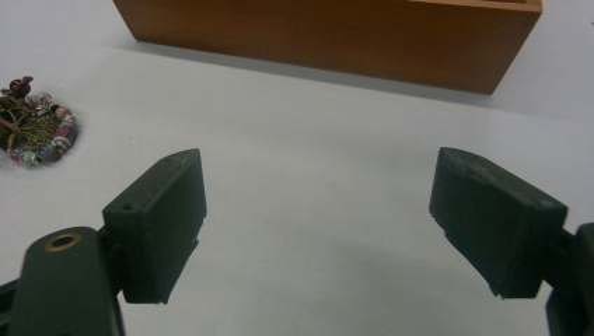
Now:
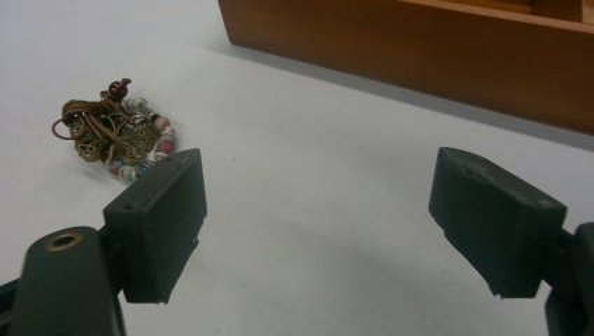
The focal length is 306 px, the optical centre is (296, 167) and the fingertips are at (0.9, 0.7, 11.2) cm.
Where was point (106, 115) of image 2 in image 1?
[5, 109]
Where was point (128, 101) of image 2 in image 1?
[32, 97]
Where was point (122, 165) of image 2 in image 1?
[22, 151]
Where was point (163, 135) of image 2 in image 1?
[62, 122]
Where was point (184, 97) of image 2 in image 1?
[88, 90]
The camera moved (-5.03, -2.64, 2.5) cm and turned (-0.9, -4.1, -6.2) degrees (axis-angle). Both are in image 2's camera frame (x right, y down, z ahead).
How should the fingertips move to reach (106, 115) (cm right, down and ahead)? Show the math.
In image 1: (5, 109)
Lens distortion: small
Corrected for the turn = (5, 109) rotated by (0.9, 4.1, 6.2) degrees = (51, 79)
Disparity in x = 51 - 106 = -55 px
Pixels from centre = 51 - 296 = -245 px
Depth = (focal length * move right - pixels from centre * move ahead) / disparity = (306 * (-5.03) - (-245) * 2.5) / (-55) = (-1539.18 - (-612.5)) / (-55) = -926.68 / (-55) = 16.8 cm
Right of the camera = (x - centre x) * depth / focal length = (106 - 296) * 16.8 / 306 = -10.4 cm
Down from the camera = (y - centre y) * depth / focal length = (115 - 167) * 16.8 / 306 = -2.9 cm
From the fingertips = (right, down, depth) - fingertips = (-10.4, -2.9, 16.8) - (0.9, 0.7, 11.2) = (-11.3, -3.6, 5.6) cm
Between the fingers? no
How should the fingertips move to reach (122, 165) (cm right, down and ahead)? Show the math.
In image 1: (22, 151)
Lens distortion: small
Corrected for the turn = (22, 151) rotated by (0.9, 4.1, 6.2) degrees = (62, 121)
Disparity in x = 62 - 122 = -60 px
Pixels from centre = 62 - 296 = -234 px
Depth = (focal length * move right - pixels from centre * move ahead) / disparity = (306 * (-5.03) - (-234) * 2.5) / (-60) = (-1539.18 - (-585)) / (-60) = -954.18 / (-60) = 15.9 cm
Right of the camera = (x - centre x) * depth / focal length = (122 - 296) * 15.9 / 306 = -9.0 cm
Down from the camera = (y - centre y) * depth / focal length = (165 - 167) * 15.9 / 306 = -0.1 cm
From the fingertips = (right, down, depth) - fingertips = (-9.0, -0.1, 15.9) - (0.9, 0.7, 11.2) = (-9.9, -0.8, 4.7) cm
Between the fingers? no
